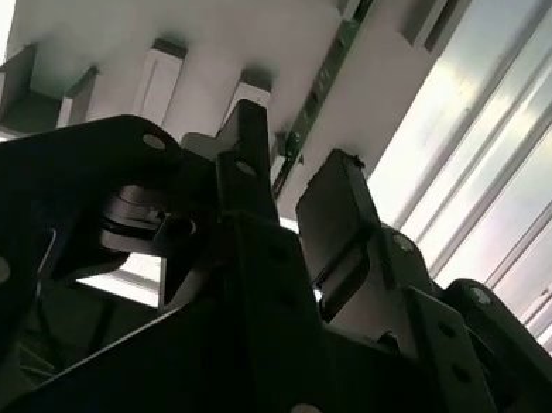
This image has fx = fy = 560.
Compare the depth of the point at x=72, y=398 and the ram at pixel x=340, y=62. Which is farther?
ram at pixel x=340, y=62
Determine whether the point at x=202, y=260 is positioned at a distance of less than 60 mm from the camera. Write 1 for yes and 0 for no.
0
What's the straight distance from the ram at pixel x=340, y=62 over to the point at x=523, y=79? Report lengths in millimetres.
101
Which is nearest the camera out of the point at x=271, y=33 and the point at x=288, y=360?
point at x=288, y=360
